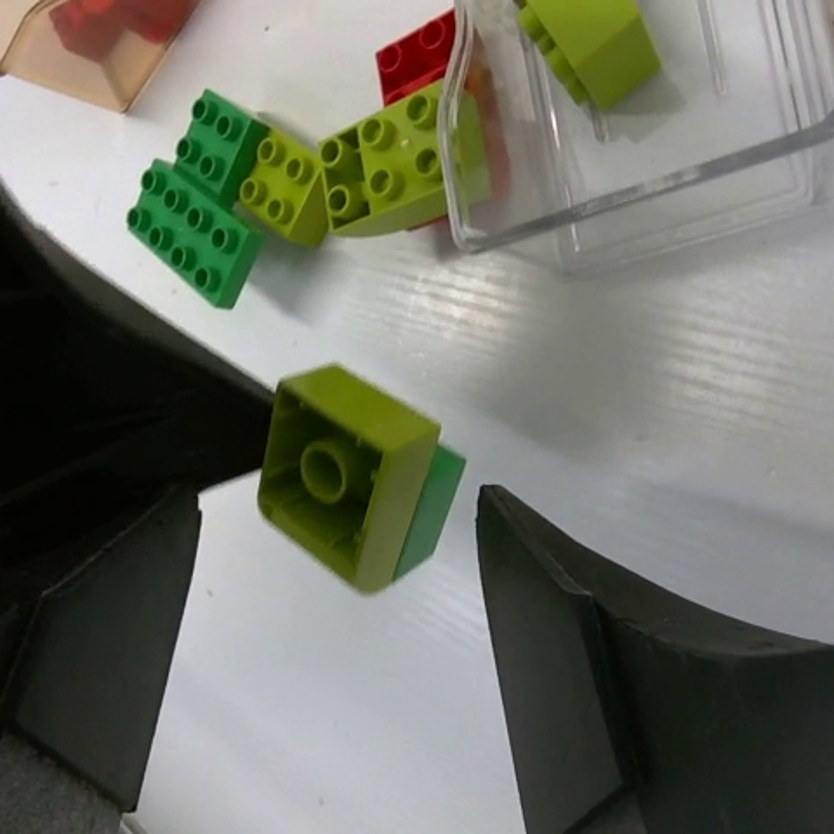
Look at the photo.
If this image were projected onto a thin translucent screen, which side of the yellow-green lego @ (282, 191) would the red lego @ (412, 61) seem to be on, left or right, to someone standing beside the projector?
right
If the yellow-green lego @ (282, 191) slid steadily leftward across the picture while the red lego @ (412, 61) stayed put, would their side-to-side gap shrink at first?
no
Which image half, right or left, should the arm drop a lid in so it shares a side with the part of the orange container @ (96, 51)?
left
Going from the bottom of the image toward the top, which do you get to later: the yellow-green lego @ (282, 191) or the red lego @ (412, 61)?
the red lego
